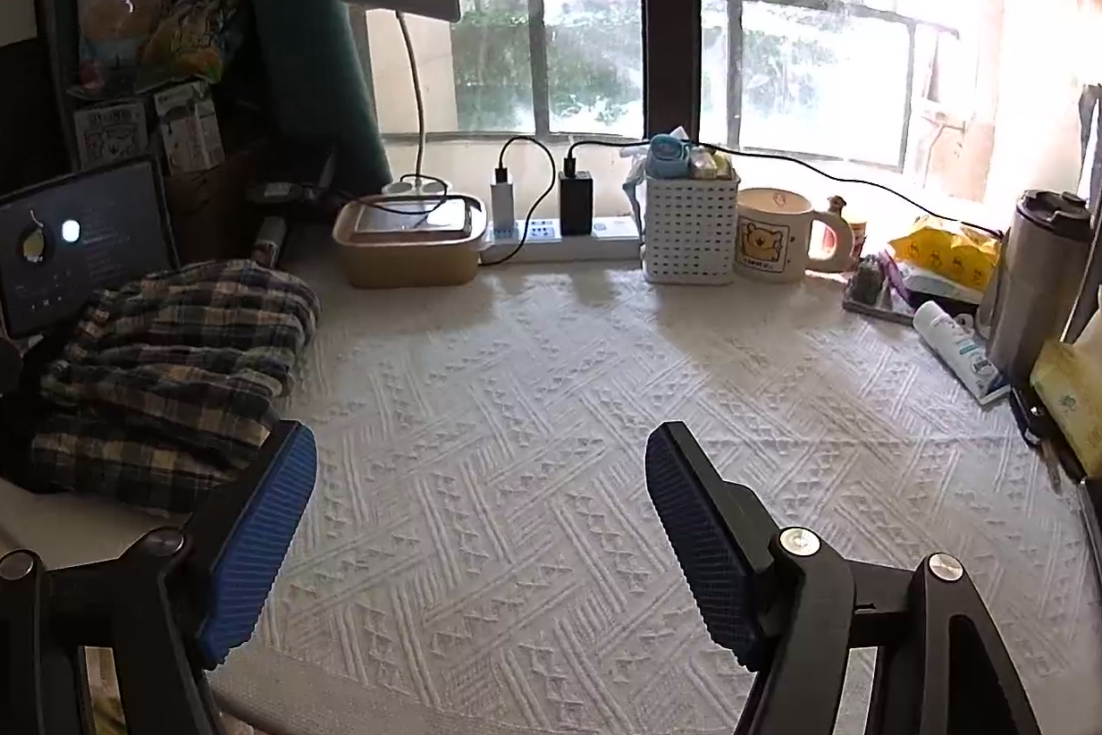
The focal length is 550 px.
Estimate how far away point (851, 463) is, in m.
0.308
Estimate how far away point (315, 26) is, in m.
0.559
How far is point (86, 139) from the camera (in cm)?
59.8
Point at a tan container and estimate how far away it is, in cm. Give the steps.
Position in the image: (394, 245)
Opposite edges: (335, 242), (482, 242)
Size in pixels = 482 - 335 = 147 px
True size ~ 15.4 cm
Depth = focal length * true size / size in pixels = 550 * 15.4 / 147 = 57.6 cm
